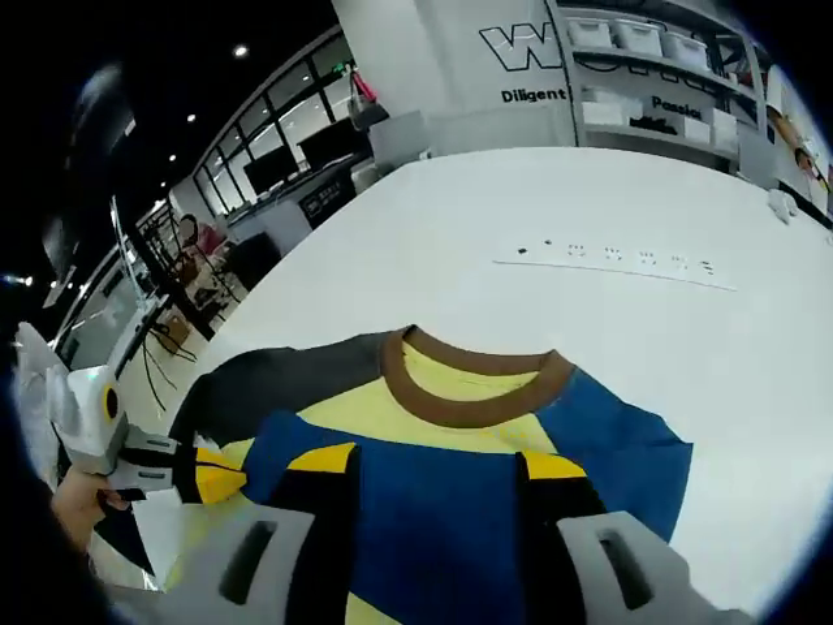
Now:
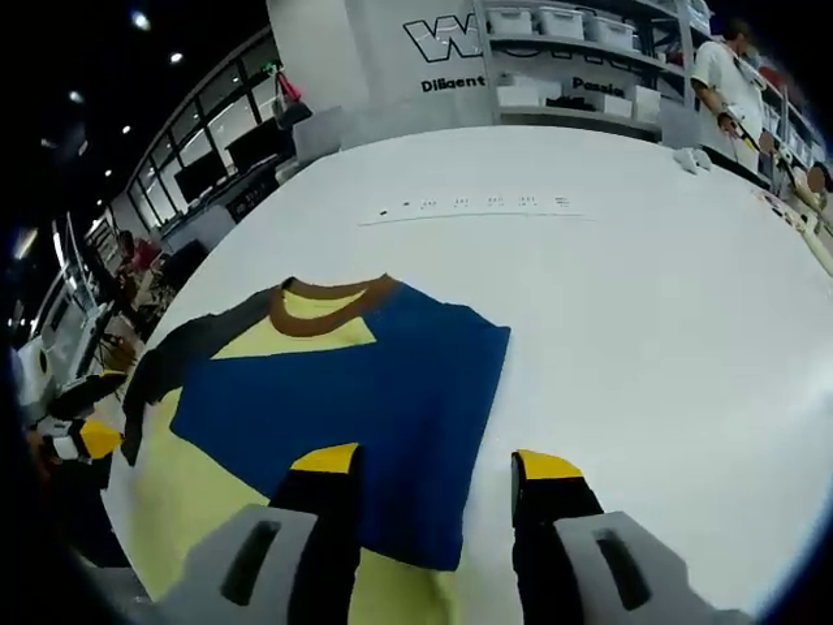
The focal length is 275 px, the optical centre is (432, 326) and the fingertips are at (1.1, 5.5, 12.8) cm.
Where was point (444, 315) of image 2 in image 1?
[636, 425]
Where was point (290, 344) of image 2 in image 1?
[423, 432]
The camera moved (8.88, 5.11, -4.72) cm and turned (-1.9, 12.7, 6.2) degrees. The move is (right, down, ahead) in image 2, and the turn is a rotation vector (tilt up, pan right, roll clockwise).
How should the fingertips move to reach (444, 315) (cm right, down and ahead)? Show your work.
In image 1: (636, 425)
Lens distortion: too large to triangulate
Depth by eye ≈ 20.0 cm
Right of the camera = (x - centre x) * depth / focal length = (444 - 432) * 20.0 / 275 = 0.9 cm
Down from the camera = (y - centre y) * depth / focal length = (315 - 326) * 20.0 / 275 = -0.8 cm
From the fingertips = (right, down, depth) - fingertips = (0.9, -0.8, 20.0) - (1.1, 5.5, 12.8) = (-0.2, -6.3, 7.2) cm
Between the fingers? no
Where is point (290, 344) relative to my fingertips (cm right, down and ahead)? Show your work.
In image 1: (423, 432)
Lens distortion: too large to triangulate
Depth by eye ≈ 21.4 cm
Right of the camera ≈ -12.2 cm
Down from the camera ≈ 1.5 cm
From the fingertips = (right, down, depth) - fingertips = (-12.2, 1.5, 21.4) - (1.1, 5.5, 12.8) = (-13.3, -4.0, 8.6) cm
Between the fingers? no
